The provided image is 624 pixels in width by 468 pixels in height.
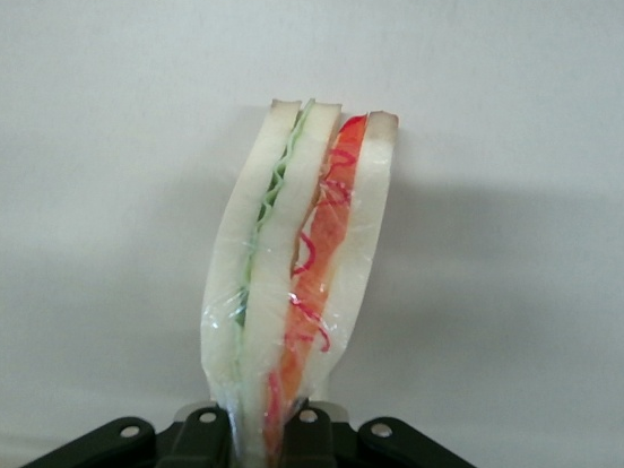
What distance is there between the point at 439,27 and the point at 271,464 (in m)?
0.16

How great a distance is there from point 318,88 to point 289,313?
0.10m

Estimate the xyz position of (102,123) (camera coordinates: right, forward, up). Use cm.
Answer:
(-8.9, 18.3, 4.6)

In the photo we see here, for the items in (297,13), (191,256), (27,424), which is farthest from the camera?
(27,424)

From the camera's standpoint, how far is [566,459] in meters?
0.23

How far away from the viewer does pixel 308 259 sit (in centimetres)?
12.7

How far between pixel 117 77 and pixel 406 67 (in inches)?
4.63

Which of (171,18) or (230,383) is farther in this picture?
(171,18)

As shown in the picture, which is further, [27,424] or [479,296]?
[27,424]

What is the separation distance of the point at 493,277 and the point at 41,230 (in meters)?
0.21

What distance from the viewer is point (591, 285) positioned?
20.0cm

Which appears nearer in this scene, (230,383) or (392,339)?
(230,383)

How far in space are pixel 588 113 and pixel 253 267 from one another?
0.15 metres

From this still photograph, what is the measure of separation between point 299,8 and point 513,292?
0.15 m

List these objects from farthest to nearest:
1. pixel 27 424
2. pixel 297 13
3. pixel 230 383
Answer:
1. pixel 27 424
2. pixel 297 13
3. pixel 230 383

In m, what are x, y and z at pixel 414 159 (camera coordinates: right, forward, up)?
(0.043, 0.186, 0.031)

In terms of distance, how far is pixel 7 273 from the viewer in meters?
0.20

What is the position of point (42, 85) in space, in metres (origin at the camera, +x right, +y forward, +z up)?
(-0.112, 0.179, 0.062)

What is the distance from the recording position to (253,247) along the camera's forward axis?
0.418 feet

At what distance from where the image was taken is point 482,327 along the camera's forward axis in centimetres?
20.6

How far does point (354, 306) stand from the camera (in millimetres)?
123

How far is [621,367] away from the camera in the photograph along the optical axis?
21.0cm

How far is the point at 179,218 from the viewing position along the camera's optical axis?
194 mm
